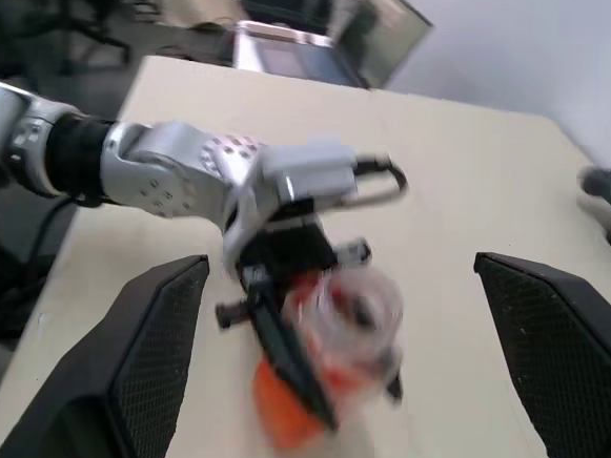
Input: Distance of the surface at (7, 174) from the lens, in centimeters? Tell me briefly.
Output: Relative to the camera, the surface at (7, 174) sits at a depth of 29.7 cm.
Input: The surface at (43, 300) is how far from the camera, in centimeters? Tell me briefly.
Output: The estimated depth of the surface at (43, 300) from the camera is 31.9 cm.
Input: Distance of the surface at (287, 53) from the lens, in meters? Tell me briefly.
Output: The surface at (287, 53) has a depth from the camera of 1.116 m.
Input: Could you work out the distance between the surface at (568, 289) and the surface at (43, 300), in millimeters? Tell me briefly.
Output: Going straight from the surface at (568, 289) to the surface at (43, 300) covers 354 mm.
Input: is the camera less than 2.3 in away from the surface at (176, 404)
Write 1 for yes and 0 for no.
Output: 0
